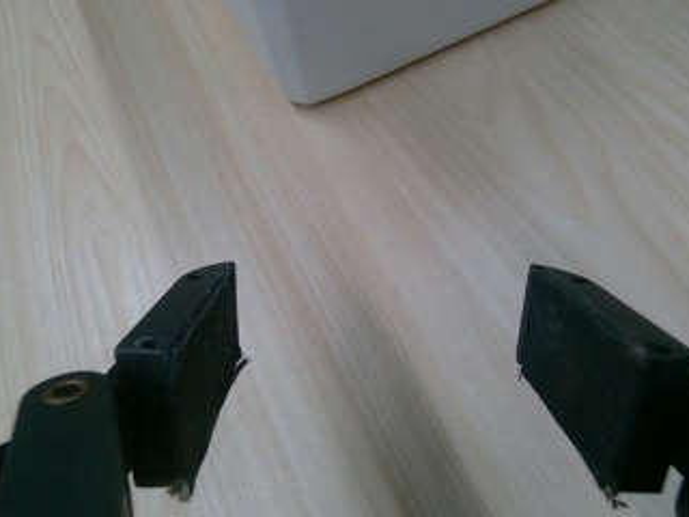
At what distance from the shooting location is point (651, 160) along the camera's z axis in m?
0.183

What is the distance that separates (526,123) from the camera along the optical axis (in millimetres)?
195

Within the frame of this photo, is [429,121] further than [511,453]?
Yes

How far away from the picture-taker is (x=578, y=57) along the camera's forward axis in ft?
0.677

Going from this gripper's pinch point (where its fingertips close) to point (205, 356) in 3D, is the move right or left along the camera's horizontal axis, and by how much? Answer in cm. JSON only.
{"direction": "left", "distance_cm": 3.0}

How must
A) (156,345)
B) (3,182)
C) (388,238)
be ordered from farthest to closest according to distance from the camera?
(3,182)
(388,238)
(156,345)

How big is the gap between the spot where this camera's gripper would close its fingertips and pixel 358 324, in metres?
0.058

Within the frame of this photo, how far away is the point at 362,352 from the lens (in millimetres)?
163

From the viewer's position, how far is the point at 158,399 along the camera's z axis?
67mm

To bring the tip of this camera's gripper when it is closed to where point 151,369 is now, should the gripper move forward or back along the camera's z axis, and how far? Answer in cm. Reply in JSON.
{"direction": "back", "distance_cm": 4.7}

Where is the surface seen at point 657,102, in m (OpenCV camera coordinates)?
(0.128, -0.064, 0.193)

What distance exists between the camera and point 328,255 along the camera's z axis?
0.589 feet

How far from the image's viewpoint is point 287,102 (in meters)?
0.213

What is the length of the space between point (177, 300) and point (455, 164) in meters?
0.139

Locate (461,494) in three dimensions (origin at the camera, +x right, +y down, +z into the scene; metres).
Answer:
(0.036, 0.072, 0.143)

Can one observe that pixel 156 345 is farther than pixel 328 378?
No

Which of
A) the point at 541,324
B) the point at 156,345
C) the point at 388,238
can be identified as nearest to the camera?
the point at 156,345

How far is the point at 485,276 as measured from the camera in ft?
0.559

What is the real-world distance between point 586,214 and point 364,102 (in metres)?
0.102

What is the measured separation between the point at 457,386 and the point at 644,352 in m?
0.094

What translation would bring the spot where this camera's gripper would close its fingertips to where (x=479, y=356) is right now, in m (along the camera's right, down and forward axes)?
(0.039, 0.027, 0.047)

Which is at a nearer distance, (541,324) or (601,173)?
(541,324)

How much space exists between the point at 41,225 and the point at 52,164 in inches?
1.24

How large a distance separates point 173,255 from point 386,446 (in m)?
0.109

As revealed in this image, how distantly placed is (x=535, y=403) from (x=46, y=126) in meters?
0.243

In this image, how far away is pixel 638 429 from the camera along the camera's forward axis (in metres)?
0.069

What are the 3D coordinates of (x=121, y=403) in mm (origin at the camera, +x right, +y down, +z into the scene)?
(-32, 21, 67)
